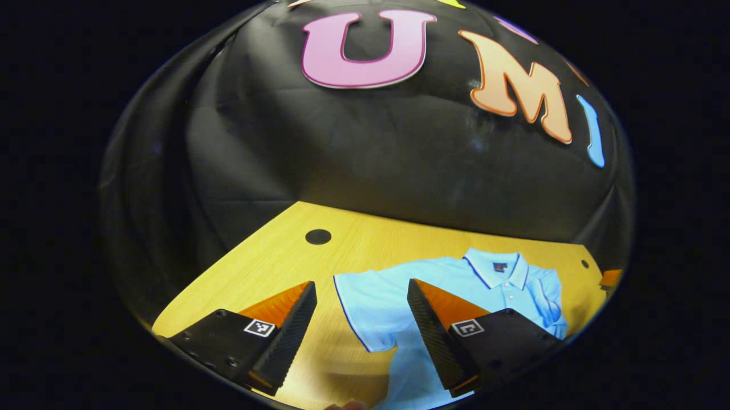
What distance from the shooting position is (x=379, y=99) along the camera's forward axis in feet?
0.943

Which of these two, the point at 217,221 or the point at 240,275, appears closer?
the point at 240,275

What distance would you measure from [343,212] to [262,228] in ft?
0.637

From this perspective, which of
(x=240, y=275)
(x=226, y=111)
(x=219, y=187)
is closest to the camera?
(x=240, y=275)

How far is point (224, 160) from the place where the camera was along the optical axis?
39.9cm

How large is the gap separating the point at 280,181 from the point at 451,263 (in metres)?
0.447

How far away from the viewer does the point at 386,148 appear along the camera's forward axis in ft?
1.119

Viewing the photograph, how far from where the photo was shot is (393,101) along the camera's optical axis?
0.935 feet

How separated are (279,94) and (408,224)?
464mm

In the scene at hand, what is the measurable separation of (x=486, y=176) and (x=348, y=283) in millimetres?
354

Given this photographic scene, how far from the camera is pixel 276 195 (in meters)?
0.458

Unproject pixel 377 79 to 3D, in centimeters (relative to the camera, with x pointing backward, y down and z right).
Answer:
(-26.5, -28.1, 2.6)

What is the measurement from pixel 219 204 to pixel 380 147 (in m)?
0.529

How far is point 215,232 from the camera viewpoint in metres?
0.487

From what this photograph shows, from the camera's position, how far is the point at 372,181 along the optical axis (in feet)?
1.275

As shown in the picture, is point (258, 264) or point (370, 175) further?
point (370, 175)

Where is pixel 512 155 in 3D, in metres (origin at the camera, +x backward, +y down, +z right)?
(-0.274, -0.129, 0.313)

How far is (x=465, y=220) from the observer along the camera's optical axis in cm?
38.2

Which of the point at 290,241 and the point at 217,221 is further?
the point at 217,221

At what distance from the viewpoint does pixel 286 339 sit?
0.213ft

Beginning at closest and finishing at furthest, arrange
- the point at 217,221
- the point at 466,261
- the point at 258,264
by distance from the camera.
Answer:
the point at 258,264 < the point at 466,261 < the point at 217,221

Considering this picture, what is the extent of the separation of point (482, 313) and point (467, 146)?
334 mm

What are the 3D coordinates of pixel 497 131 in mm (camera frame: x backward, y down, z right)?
(-261, -176, 266)
